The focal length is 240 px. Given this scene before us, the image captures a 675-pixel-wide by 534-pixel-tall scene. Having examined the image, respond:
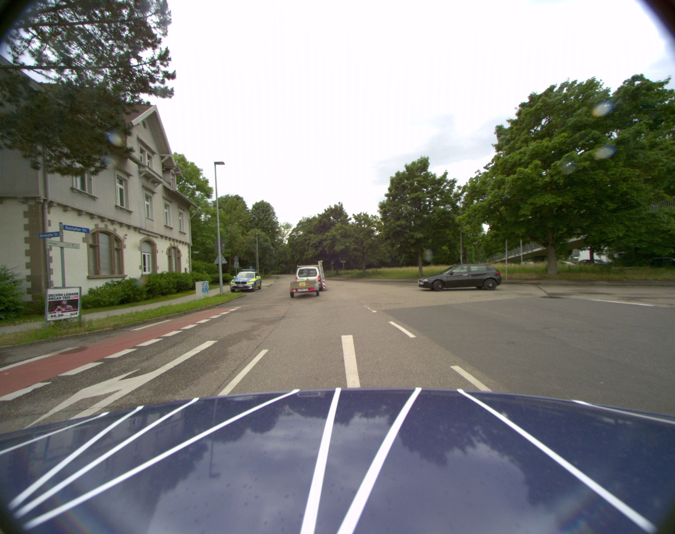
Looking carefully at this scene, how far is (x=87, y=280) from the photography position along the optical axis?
12.0 metres

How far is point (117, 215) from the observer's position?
561 inches

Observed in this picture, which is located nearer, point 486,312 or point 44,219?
point 486,312

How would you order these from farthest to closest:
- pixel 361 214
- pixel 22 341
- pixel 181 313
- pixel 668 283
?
pixel 361 214 > pixel 668 283 > pixel 181 313 > pixel 22 341

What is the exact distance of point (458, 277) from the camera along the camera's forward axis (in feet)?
41.4

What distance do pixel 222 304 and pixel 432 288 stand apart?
11.2m

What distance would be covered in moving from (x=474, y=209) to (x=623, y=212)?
9.89 meters

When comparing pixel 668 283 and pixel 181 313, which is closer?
pixel 181 313

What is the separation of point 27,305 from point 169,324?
5.46 m

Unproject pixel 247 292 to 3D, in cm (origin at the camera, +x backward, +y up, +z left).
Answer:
(-1985, -187, 768)

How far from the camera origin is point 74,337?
6.49 metres

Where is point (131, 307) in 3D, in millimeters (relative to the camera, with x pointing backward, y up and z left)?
(-11547, -1814, 10109)

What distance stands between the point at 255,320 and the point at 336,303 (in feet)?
13.0

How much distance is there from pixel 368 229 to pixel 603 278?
70.1 feet

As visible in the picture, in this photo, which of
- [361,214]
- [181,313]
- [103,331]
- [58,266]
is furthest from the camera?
[361,214]

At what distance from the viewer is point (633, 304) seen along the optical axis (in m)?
7.87

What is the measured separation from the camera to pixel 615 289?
42.2 ft

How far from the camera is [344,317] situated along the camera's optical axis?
7747 mm

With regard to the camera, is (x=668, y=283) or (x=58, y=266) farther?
(x=668, y=283)

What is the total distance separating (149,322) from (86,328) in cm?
149

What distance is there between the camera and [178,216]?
2283 cm

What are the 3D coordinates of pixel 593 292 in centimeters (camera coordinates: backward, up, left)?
(-1133, -109, -1216)

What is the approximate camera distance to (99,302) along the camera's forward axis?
420 inches
